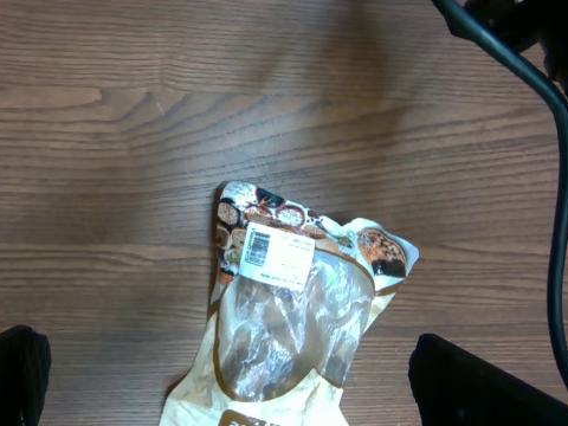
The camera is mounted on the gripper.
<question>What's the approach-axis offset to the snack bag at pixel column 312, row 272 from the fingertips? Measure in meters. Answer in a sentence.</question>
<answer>In the pointing direction, the distance still to close between the jaws and the snack bag at pixel column 312, row 272 is 0.155 meters.</answer>
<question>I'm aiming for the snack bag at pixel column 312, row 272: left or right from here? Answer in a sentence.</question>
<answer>To center on the snack bag at pixel column 312, row 272, the arm must translate right.</answer>
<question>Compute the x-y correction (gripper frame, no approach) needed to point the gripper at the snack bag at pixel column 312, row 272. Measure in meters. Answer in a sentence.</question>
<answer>The in-plane displacement from the gripper axis to the snack bag at pixel column 312, row 272 amounts to 0.061 meters to the right and 0.084 meters down.</answer>
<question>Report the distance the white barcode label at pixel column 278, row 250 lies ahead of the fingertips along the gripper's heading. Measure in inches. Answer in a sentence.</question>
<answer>Measured along the approach axis, the fingertips are short of the white barcode label at pixel column 278, row 250 by 6.4 inches.</answer>
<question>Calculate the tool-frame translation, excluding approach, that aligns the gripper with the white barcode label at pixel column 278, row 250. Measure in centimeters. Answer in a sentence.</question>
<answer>In the end effector's frame, pointing the fingers straight at the white barcode label at pixel column 278, row 250 calls for a shift of 3.6 centimeters to the right and 6.9 centimeters down.</answer>
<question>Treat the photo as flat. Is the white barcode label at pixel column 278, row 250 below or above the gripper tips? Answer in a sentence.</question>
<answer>The white barcode label at pixel column 278, row 250 appears above the gripper tips in the photo.</answer>
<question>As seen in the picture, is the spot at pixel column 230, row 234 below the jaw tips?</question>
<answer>No.</answer>
